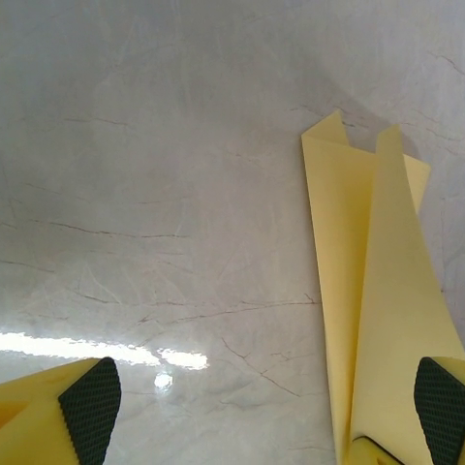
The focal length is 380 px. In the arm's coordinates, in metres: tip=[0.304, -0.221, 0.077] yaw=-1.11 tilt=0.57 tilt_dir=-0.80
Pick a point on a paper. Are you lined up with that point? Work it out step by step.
Paper: pixel (368, 362)
Where the gripper would land: (181, 290)
Gap right in the image ≈ 0.081 m
Gap up in the image ≈ -0.049 m
Image right, in the arm's axes = (cos(yaw), sin(yaw)) = (cos(-1.11), sin(-1.11)) = (0.445, -0.896)
Image up, in the arm's axes = (-sin(yaw), cos(yaw)) = (0.896, 0.445)
Move = gap right * image right + gap up * image up = 0.081 * (0.445, -0.896) + (-0.049) * (0.896, 0.445) = (-0.008, -0.094) m
Goal = tip + move = (0.304, -0.221) + (-0.008, -0.094) = (0.296, -0.315) m
Distance to move = sqrt((-0.008)^2 + (-0.094)^2) = 0.094 m
Lined up (within 0.02 m)? 0.094 >= 0.02, so no
